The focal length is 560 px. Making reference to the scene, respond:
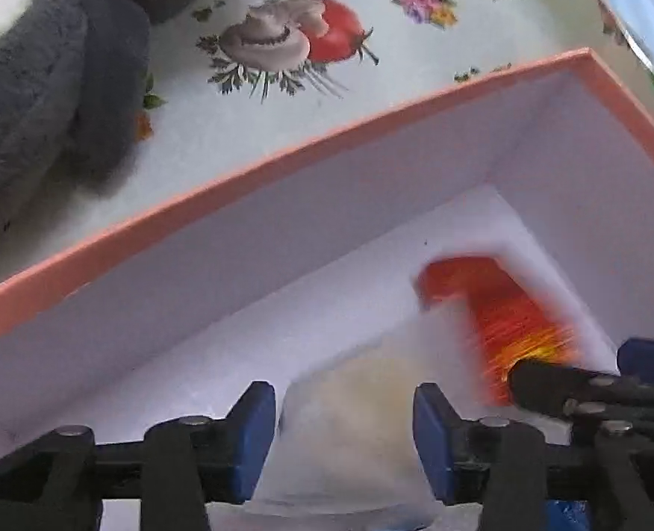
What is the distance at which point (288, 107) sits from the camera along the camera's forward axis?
33.1 centimetres

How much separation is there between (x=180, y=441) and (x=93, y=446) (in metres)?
0.02

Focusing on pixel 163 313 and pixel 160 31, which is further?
pixel 160 31

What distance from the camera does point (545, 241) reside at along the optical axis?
1.033ft

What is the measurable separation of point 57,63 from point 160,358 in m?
0.14

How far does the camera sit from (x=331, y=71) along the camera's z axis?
352 millimetres

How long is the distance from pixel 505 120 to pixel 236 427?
0.21 m

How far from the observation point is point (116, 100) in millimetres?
249

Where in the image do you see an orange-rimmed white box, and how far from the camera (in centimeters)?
(213, 223), 17.7 centimeters

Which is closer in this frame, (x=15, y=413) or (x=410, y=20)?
(x=15, y=413)

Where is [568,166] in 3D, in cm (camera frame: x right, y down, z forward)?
(12.8, -5.3, 27.5)

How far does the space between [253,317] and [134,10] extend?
16.4 cm

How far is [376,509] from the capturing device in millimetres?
221

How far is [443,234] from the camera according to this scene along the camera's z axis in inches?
12.14

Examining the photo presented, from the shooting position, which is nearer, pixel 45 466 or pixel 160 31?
pixel 45 466

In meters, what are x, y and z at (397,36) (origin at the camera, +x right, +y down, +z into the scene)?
(0.050, -0.166, 0.381)

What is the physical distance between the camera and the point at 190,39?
335 mm

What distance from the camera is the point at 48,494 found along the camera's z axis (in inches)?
2.80
